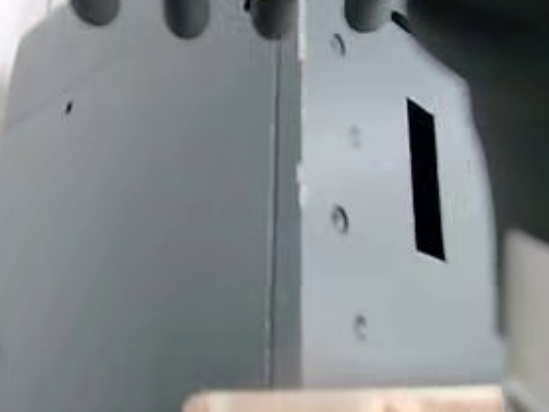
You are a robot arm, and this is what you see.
Operator: Estimate depth: the surface at [327, 355]. In centimeters, please.
Robot: 25.6
Operator: Estimate the distance that separates the surface at [327, 355] and the surface at [512, 330]. In centimeters, please.
Robot: 18.1
Operator: Please report the distance between the lens and the surface at [107, 156]. In centimeters, please.
Robot: 40.7
Operator: Please identify which of the surface at [185, 81] and the surface at [516, 48] is nearest the camera.
Robot: surface at [516, 48]
Operator: how far away is the surface at [359, 113] from the surface at [185, 81]
In centimeters, please.
Robot: 10.8
Operator: Distance from camera to the surface at [158, 192]: does it exceed 20 cm? Return a boolean.
Robot: true
Operator: what is distance between the surface at [158, 192] and the surface at [516, 48]
In centimeters, please.
Robot: 30.3
Operator: Give me the range from the camera to the surface at [359, 113]. In centimeters, please.
Robot: 32.6
